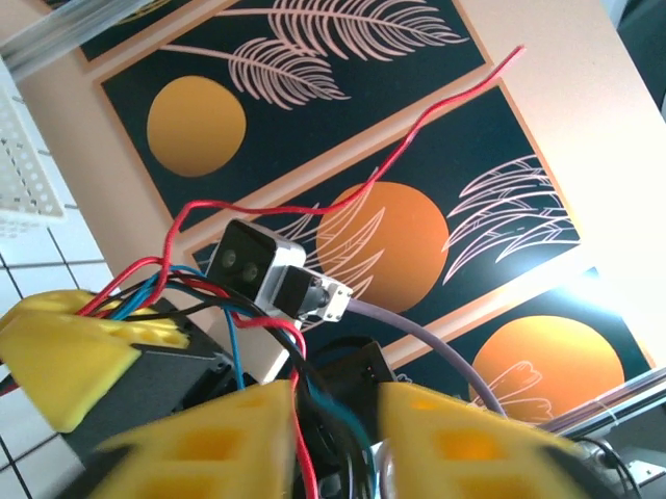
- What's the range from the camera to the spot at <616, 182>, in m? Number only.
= 0.681
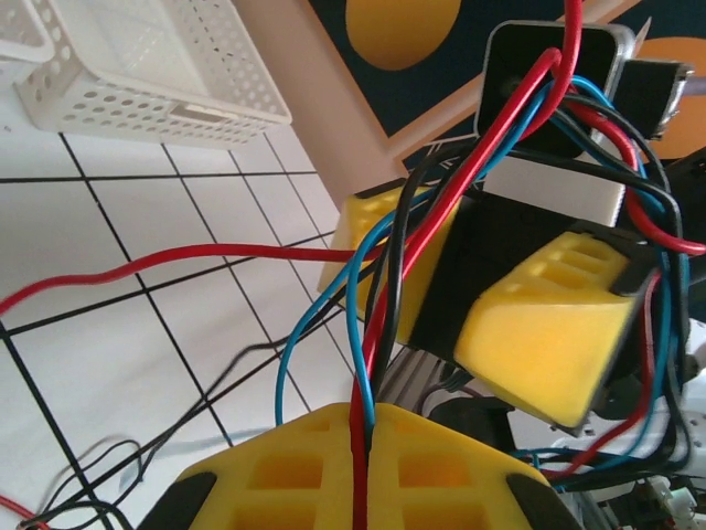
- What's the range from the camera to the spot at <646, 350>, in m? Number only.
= 0.142
